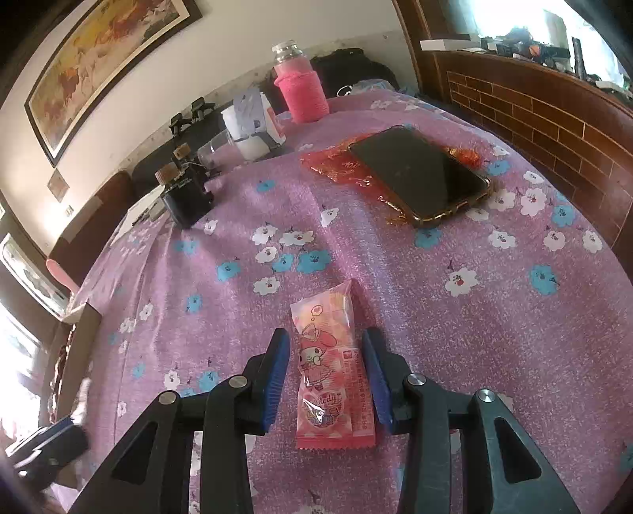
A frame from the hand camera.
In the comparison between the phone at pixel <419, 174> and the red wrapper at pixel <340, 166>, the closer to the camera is the phone.
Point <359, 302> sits 14.0 centimeters from the camera.
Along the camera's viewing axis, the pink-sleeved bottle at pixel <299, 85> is 34.6 centimeters out.
